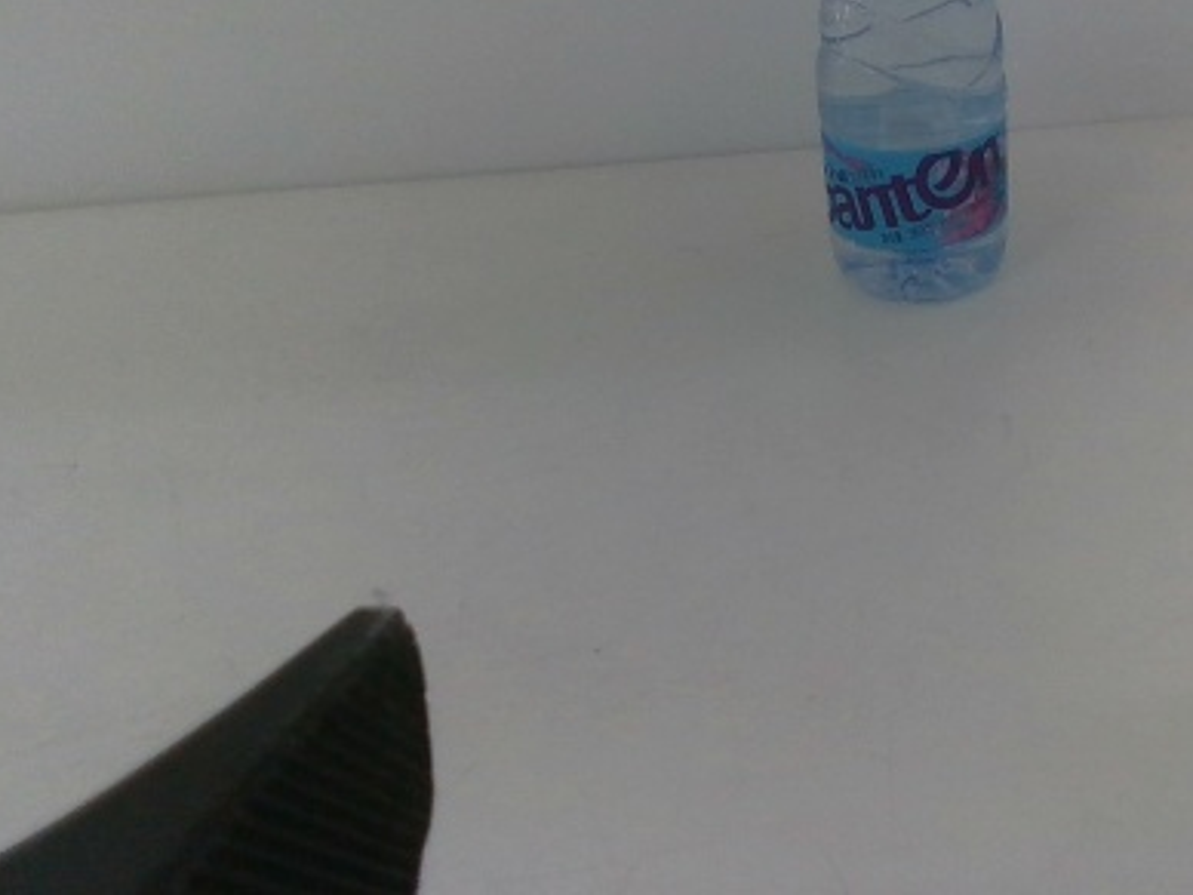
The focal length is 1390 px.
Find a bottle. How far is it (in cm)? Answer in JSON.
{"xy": [908, 59], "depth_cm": 45.0}
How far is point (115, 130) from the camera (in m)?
0.63
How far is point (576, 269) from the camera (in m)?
0.55
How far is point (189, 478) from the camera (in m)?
0.44
